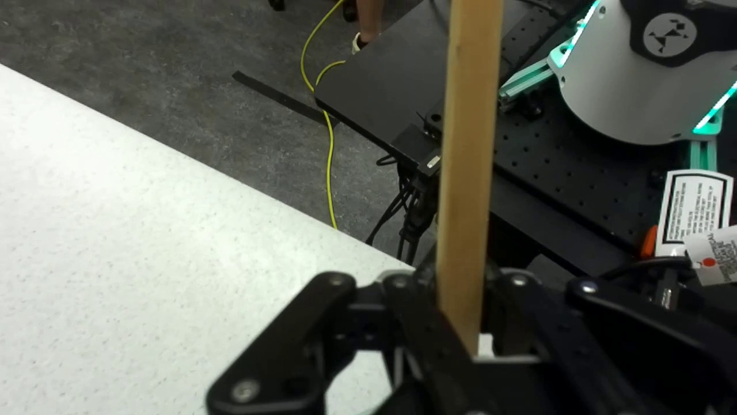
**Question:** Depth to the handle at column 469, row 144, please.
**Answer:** 134 mm.

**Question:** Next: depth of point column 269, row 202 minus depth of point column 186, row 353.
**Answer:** 63 mm.

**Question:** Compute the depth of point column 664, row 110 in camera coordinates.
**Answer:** 399 mm.

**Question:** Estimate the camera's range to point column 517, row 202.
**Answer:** 437 mm.

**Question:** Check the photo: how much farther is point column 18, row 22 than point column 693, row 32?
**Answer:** 1387 mm.

